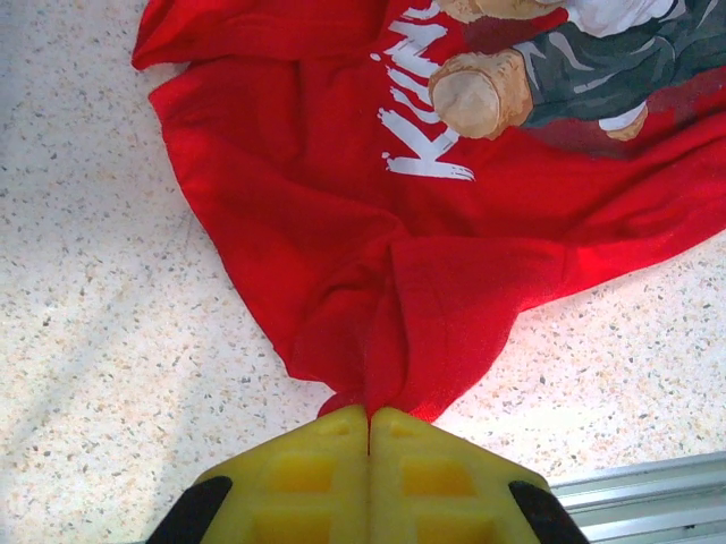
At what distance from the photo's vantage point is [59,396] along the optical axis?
10.11 inches

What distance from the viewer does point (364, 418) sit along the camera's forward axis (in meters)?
0.08

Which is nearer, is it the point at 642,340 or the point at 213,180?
the point at 213,180

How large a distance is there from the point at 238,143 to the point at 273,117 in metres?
0.03

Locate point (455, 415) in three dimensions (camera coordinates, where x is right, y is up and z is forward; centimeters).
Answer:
(5.8, -9.0, 27.6)

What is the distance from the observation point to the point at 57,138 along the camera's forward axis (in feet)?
0.85

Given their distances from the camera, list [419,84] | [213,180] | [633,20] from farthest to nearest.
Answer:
1. [633,20]
2. [419,84]
3. [213,180]

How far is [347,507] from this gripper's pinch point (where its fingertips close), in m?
0.04

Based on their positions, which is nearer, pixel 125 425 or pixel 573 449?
pixel 125 425

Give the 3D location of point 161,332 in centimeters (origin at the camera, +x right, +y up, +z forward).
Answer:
(-12.0, -3.7, 26.2)

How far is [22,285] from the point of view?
0.840 feet

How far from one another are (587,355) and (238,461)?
272mm

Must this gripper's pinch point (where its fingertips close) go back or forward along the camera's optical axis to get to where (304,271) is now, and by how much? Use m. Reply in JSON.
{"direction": "forward", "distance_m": 0.162}

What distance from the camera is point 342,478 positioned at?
65 millimetres

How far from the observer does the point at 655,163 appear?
10.94 inches

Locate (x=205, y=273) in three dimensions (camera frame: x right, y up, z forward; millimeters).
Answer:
(-94, -1, 265)

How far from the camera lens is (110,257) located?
26.0 cm

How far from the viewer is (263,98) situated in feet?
0.83

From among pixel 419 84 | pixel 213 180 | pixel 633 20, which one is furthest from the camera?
pixel 633 20

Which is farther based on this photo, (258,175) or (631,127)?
(631,127)

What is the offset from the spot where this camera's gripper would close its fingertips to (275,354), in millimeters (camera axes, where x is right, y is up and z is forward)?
(-54, -16, 174)

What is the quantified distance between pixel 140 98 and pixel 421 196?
17.9 centimetres

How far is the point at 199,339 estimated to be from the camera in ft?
0.87

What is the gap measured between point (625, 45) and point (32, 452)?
0.45m

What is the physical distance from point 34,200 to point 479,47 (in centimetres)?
28.3

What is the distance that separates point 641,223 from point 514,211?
0.08 metres

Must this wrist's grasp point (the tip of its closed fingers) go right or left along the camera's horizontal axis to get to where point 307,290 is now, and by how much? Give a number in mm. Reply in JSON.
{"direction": "left", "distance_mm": 33}
